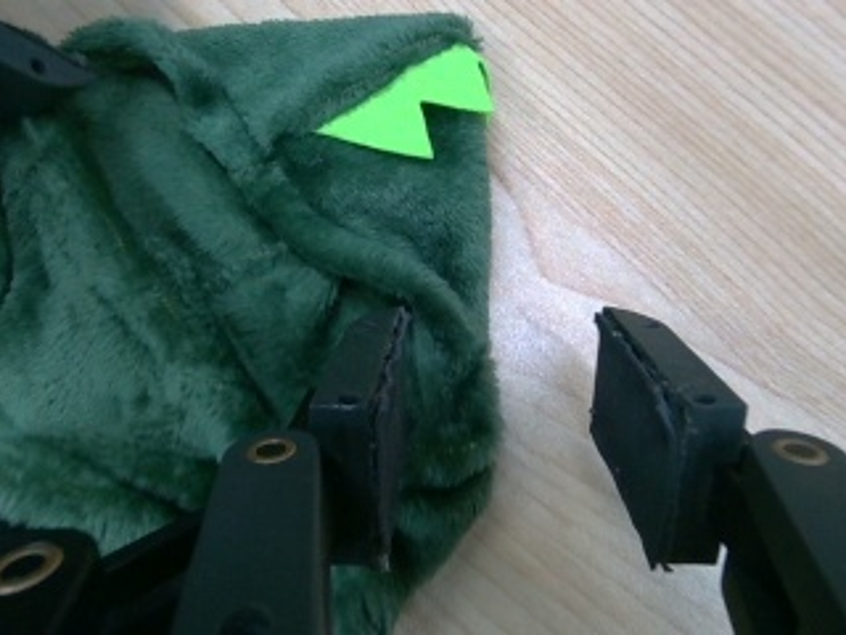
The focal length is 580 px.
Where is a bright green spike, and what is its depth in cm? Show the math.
Position in the image: (382, 125)
Edges: (392, 83), (430, 140)
Apparent size = √((430 − 392)² + (140 − 83)²) = 69 px
Physical size ≈ 1.4 cm
Distance from the camera = focal length × physical size ÷ apparent size = 580 × 1.4 ÷ 69 = 11.8 cm
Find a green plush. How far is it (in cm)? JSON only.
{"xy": [189, 234], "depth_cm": 11.8}
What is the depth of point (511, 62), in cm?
14.7
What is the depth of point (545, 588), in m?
0.12
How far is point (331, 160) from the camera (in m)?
0.12
